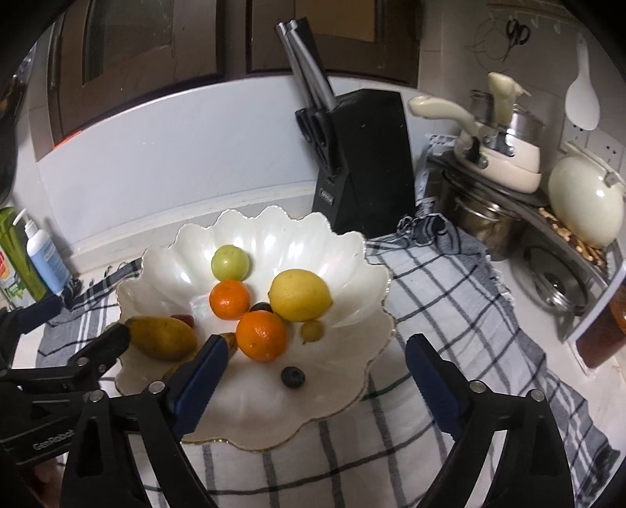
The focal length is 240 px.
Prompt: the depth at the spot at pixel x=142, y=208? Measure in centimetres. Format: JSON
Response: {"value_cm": 32.2}

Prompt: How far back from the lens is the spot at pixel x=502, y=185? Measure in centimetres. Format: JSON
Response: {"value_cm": 27.7}

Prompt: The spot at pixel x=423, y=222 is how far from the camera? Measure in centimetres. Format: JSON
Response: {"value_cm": 36.1}

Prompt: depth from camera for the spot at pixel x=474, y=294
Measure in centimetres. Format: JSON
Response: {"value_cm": 28.4}

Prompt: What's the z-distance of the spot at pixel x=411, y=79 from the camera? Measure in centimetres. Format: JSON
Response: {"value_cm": 38.0}

